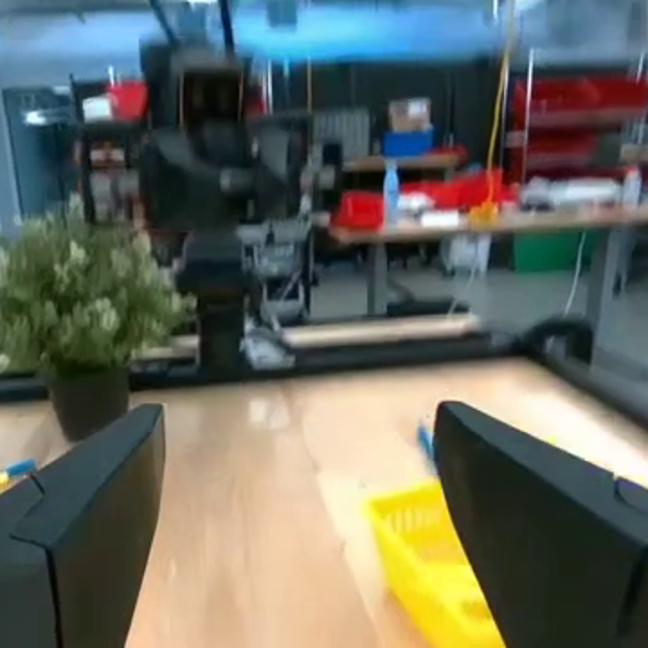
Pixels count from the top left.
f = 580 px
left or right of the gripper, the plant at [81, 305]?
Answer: left
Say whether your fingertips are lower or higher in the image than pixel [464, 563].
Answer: higher
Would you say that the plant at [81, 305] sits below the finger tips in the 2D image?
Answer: no
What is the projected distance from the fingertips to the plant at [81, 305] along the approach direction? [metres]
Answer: approx. 0.366m
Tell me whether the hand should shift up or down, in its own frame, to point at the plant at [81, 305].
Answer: down
